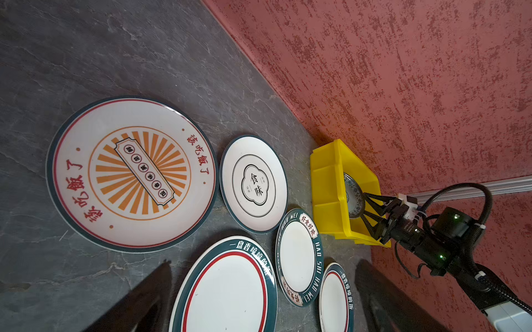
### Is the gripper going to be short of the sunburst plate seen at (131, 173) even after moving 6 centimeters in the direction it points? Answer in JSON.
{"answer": true}

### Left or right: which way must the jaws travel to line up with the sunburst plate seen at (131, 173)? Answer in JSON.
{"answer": "left"}

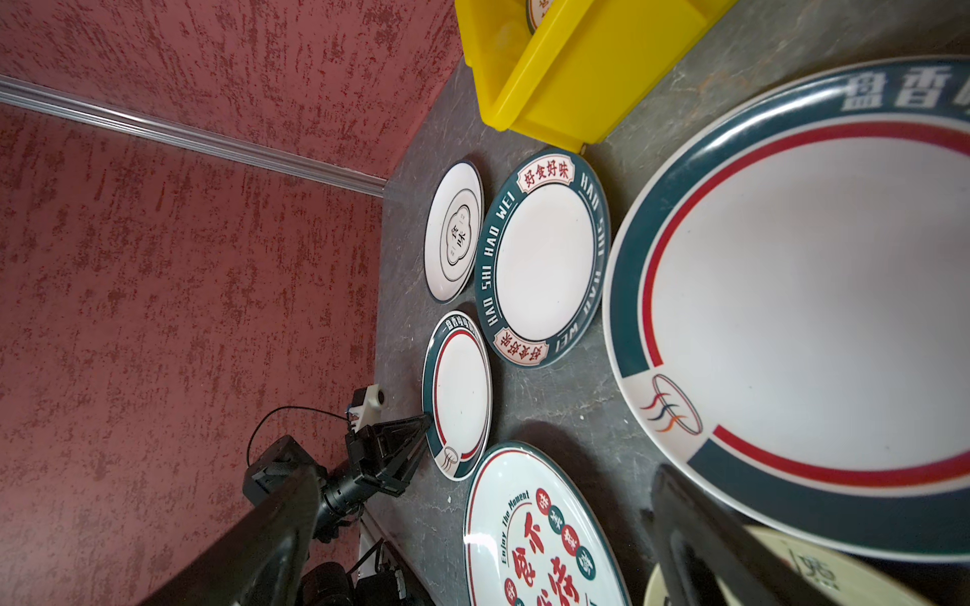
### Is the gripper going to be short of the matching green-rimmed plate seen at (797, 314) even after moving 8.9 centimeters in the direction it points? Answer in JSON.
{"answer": false}

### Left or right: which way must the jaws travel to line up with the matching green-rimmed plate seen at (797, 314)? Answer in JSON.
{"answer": "right"}

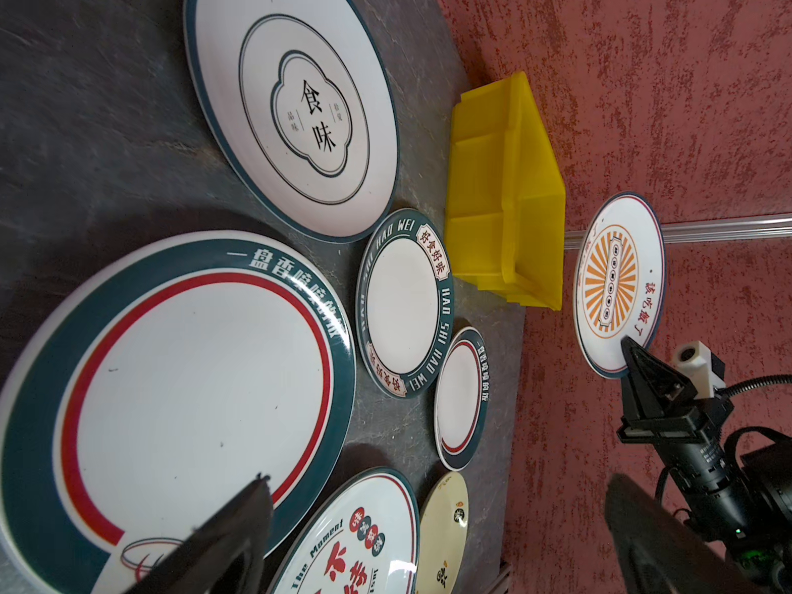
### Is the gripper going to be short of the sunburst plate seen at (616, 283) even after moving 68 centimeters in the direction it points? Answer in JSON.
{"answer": false}

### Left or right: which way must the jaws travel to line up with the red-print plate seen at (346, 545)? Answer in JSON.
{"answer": "left"}

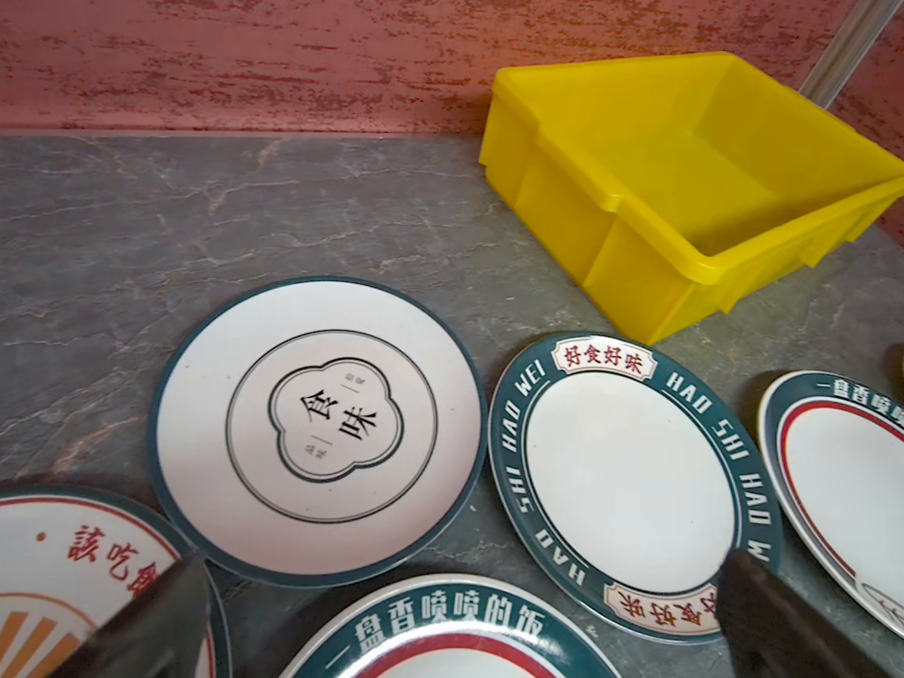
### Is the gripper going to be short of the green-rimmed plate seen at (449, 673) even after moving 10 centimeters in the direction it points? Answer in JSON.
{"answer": false}

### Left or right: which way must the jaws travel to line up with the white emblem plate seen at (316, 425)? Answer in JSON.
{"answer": "left"}

